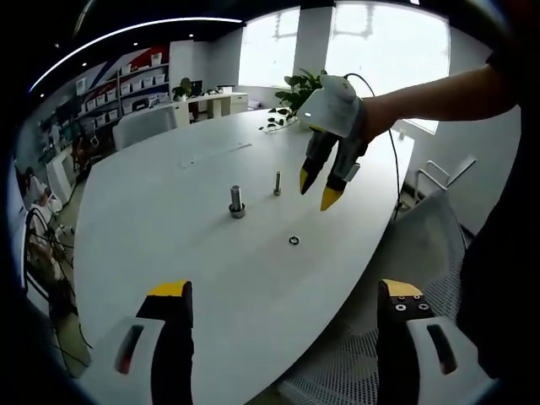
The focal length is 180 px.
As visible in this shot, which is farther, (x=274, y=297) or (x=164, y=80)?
(x=164, y=80)

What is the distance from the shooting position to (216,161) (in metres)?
0.558

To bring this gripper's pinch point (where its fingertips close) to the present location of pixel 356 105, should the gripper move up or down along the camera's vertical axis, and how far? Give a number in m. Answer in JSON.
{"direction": "up", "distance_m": 0.181}

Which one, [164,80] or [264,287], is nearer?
[264,287]

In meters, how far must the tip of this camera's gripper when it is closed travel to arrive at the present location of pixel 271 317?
0.139

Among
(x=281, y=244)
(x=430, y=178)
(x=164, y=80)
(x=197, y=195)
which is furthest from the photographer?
(x=164, y=80)

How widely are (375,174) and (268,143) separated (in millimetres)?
439

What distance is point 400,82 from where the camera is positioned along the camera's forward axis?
1.419 metres

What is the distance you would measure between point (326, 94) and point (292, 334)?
30.7 cm

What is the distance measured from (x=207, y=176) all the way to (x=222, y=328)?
1.330 feet

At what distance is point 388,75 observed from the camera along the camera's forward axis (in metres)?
1.476

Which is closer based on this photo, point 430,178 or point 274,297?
point 274,297

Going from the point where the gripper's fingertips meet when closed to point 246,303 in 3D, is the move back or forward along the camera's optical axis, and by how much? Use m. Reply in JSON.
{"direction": "forward", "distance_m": 0.114}

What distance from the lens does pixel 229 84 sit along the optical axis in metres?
3.270

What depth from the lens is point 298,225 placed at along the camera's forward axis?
358mm

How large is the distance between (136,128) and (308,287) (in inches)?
49.19

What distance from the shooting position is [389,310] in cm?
6.7

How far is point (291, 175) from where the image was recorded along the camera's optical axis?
508 millimetres

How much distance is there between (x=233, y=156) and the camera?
1.943 ft

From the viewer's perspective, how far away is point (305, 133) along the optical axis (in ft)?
2.825

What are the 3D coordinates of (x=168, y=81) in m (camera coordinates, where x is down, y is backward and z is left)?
(-2.914, -2.784, 2.577)

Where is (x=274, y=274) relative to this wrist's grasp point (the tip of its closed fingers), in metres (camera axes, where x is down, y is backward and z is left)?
(0.050, -0.155, 0.011)

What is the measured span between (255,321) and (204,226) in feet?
0.690

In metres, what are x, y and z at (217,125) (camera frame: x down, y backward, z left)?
(-0.479, -0.932, 0.364)

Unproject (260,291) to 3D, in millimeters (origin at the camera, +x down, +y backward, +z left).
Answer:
(128, -246, 28)

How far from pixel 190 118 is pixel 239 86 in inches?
55.88

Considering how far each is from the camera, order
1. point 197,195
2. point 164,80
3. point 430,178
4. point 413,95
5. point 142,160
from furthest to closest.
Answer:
point 164,80
point 430,178
point 142,160
point 197,195
point 413,95
